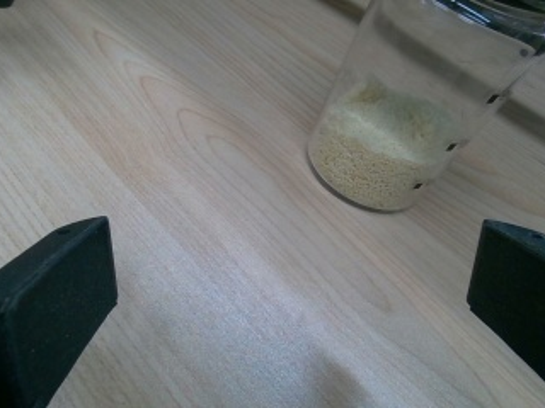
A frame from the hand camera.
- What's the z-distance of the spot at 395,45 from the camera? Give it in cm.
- That's 12.3cm.
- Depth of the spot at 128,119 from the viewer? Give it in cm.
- 16.0cm from the camera.
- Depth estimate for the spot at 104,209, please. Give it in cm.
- 12.8cm.
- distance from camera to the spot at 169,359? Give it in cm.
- Roughly 10.3cm.
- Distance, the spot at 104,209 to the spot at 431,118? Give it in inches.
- My estimate is 4.7in.
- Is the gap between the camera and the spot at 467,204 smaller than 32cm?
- yep
